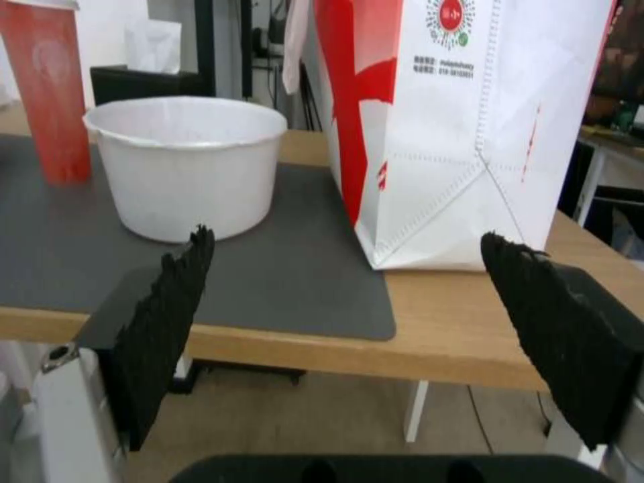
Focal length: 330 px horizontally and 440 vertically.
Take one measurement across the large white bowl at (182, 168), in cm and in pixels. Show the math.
Real size ≈ 18.1 cm
Edge pixels: (105, 171), (276, 166)
Apparent size = √((276 - 105)² + (171 - 166)²) = 171 px
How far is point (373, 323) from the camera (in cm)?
28.8
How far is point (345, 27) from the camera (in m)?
0.325
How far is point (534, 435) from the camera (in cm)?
122.5
